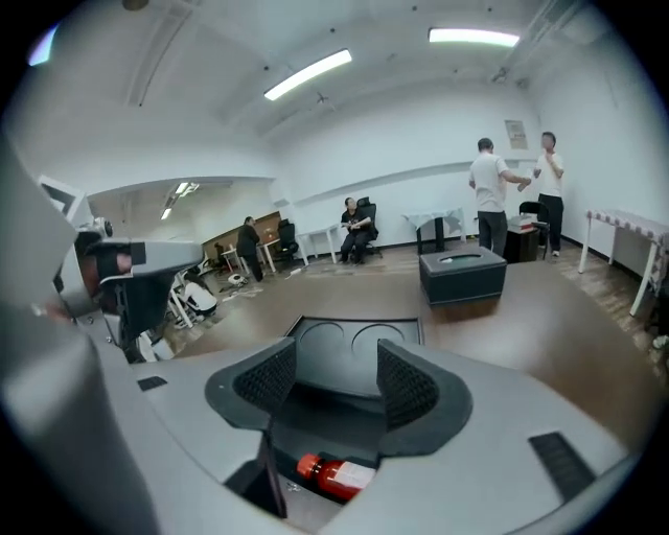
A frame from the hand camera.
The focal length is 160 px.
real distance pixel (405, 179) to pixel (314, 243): 2.67 meters
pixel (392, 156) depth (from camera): 2.73 meters
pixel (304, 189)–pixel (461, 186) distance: 3.46 meters
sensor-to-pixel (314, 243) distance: 4.20 meters
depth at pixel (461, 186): 2.47 meters
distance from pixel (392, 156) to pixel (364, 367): 3.57 meters
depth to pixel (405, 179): 2.86 meters
